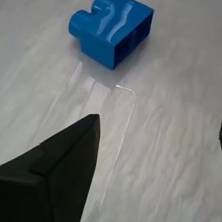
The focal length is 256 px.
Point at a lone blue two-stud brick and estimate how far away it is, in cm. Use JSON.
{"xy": [112, 27], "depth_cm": 21.5}
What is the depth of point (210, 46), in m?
0.257
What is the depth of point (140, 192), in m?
0.168
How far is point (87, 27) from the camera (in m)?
0.215
